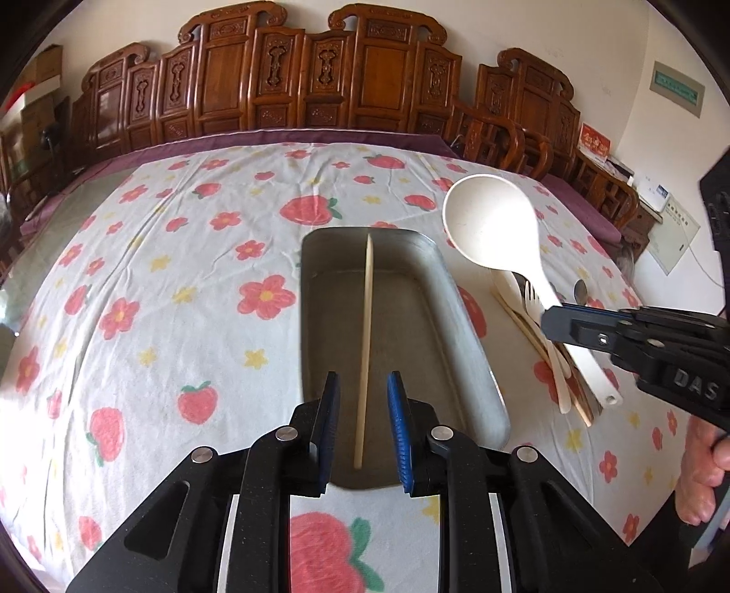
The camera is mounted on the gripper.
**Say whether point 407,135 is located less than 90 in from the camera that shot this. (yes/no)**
Yes

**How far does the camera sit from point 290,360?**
8.5 in

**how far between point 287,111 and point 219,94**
13.4 in

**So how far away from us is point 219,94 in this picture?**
32.4 in

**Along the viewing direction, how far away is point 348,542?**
5.3 in

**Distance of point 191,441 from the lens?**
6.3 in

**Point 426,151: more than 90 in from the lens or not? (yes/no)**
No

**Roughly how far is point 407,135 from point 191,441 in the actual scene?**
48.8 in

